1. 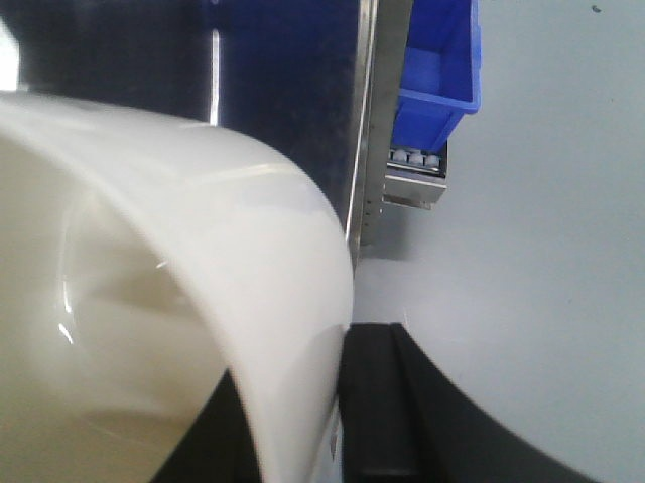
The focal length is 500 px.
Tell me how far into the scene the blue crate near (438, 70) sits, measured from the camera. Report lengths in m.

1.238 metres

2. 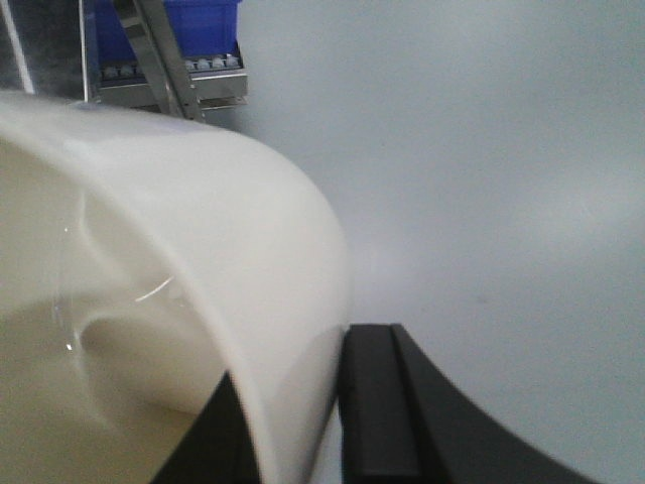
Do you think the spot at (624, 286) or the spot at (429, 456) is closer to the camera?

The spot at (429, 456)

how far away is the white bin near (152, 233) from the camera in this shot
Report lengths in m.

0.072 metres

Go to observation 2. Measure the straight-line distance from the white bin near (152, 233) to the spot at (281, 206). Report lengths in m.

0.040 metres

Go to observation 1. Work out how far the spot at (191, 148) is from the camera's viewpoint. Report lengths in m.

0.103 metres

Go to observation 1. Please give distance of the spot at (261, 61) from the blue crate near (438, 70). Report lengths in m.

0.903 metres

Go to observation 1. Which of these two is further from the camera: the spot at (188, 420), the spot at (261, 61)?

The spot at (261, 61)

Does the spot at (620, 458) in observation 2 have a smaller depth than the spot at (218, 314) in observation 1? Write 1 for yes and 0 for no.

0

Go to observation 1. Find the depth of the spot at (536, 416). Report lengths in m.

0.989 metres

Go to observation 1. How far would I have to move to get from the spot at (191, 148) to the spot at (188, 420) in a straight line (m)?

0.100 metres

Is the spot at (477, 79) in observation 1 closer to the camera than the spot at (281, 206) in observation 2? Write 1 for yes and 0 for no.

0

